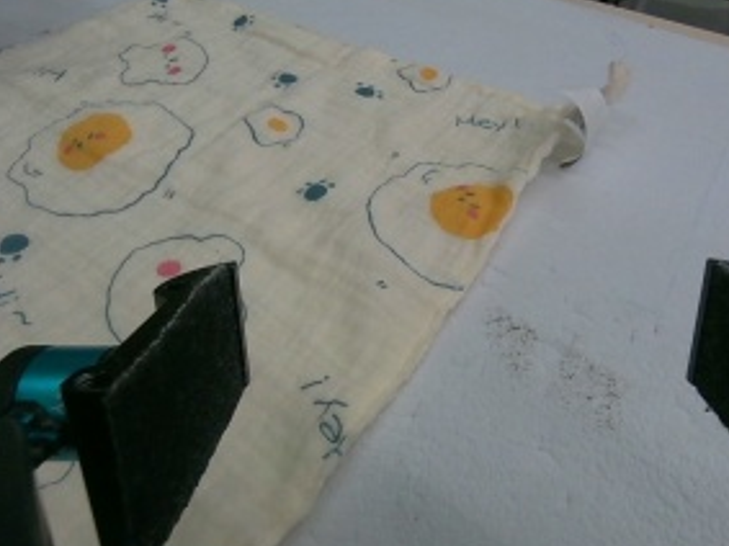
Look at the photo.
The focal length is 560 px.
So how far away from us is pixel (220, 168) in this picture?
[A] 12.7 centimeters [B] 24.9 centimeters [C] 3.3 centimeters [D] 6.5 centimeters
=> B
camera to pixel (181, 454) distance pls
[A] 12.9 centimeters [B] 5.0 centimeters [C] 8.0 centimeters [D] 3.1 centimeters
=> C
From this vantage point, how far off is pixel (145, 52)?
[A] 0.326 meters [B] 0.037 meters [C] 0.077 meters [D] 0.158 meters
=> A
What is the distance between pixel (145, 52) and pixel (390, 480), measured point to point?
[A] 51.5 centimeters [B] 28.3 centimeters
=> B
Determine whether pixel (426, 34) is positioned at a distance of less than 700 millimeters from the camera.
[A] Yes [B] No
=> A
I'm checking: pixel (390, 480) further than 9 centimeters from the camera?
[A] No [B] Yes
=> B
